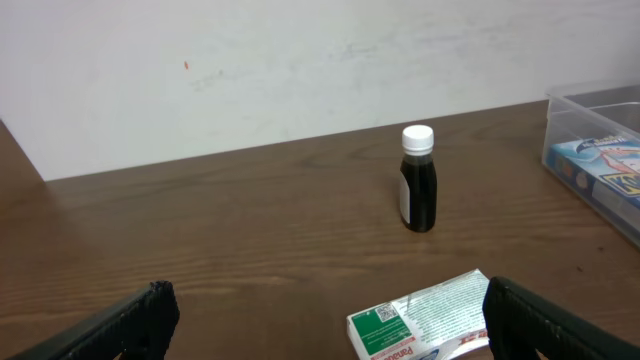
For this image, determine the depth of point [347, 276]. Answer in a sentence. From the viewpoint of this photo, point [347, 276] is 0.321 m away.
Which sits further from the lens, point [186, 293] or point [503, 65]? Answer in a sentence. Comparing point [503, 65] with point [186, 293], the object at greater depth is point [503, 65].
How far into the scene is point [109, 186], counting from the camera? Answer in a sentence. Measured from the camera, point [109, 186] is 0.576 m away.
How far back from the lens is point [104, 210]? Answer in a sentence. From the viewpoint of this photo, point [104, 210] is 0.505 m away.
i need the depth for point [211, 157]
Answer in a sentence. The camera's distance to point [211, 157] comes out to 0.614 m.
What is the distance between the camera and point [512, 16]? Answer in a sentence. Measured from the camera, point [512, 16] is 0.523 m away.
